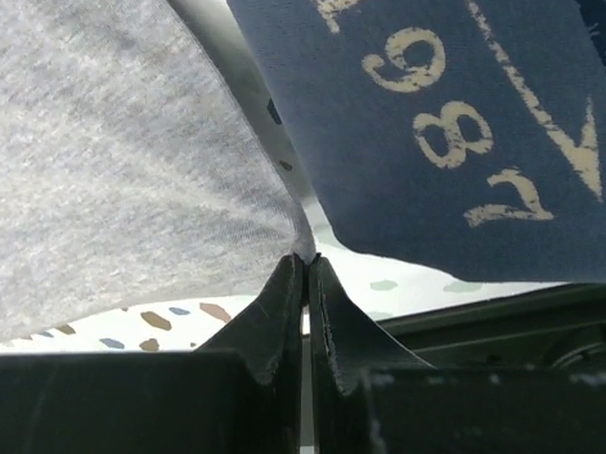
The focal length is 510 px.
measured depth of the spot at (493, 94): 87 mm
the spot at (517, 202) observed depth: 100 mm
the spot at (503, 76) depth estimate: 84 mm
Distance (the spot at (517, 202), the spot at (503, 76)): 27 mm
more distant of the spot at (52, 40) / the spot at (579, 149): the spot at (52, 40)
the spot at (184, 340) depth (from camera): 290 mm
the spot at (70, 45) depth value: 160 mm
